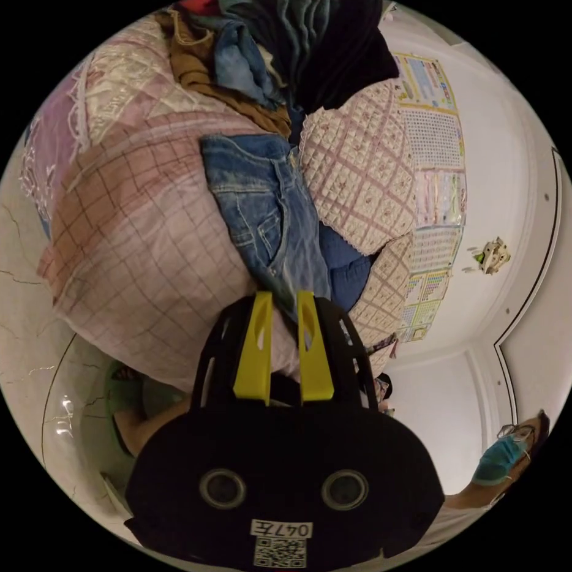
estimated 3D distance, the spot at (x=343, y=285) to the spot at (x=429, y=299) (inches) ... 67.7
camera range to the spot at (x=188, y=209) (inches) ... 5.1
camera depth of the spot at (x=387, y=154) (inches) ... 25.5
proximity winner the spot at (x=258, y=137) vs the spot at (x=343, y=212) ... spot at (x=258, y=137)
